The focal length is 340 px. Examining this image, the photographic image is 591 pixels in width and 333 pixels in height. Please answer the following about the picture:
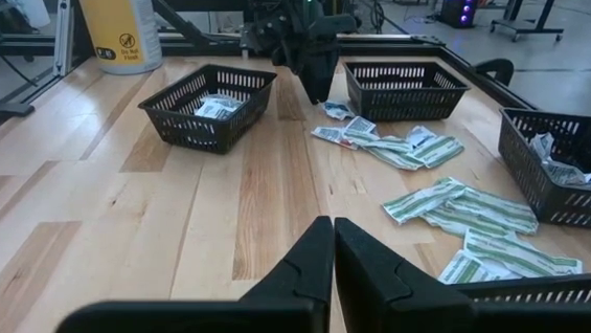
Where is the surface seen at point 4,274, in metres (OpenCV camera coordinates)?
(-0.217, 0.081, 0.252)

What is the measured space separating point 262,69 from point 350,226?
59.7 centimetres

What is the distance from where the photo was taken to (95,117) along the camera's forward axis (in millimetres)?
479

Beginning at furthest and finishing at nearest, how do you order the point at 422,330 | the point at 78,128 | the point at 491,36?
the point at 491,36 > the point at 78,128 > the point at 422,330

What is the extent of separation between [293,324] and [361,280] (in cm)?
4.2

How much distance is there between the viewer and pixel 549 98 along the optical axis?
237.9cm

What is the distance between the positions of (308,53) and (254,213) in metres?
0.230

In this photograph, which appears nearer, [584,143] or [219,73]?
[584,143]

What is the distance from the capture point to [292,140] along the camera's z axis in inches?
17.17

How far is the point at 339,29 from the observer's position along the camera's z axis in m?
0.421

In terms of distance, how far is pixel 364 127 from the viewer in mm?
447

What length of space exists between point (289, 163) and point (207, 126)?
101 mm

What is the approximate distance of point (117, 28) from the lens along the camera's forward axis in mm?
567

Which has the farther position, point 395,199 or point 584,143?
point 584,143

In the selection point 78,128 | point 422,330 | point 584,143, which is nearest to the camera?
point 422,330

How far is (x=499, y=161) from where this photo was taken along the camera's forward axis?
0.395 m

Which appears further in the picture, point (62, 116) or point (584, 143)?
point (62, 116)

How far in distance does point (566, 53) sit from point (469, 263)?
13.473 feet

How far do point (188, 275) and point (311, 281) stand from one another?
0.710 ft

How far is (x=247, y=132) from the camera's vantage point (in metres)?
0.453

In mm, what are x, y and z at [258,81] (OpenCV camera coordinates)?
(-52, -122, 485)

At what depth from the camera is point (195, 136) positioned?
15.58 inches

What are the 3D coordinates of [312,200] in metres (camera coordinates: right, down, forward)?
(0.017, 0.035, 0.339)
